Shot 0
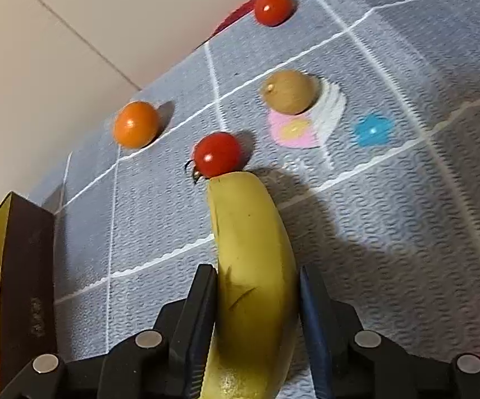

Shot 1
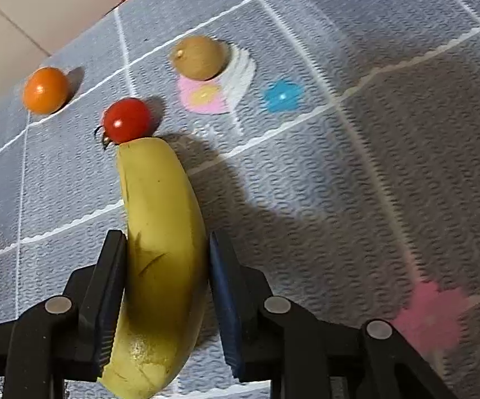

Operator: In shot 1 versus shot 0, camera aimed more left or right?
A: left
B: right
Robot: B
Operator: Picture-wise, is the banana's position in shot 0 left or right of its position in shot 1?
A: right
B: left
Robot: A
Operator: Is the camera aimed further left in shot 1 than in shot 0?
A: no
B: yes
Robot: A
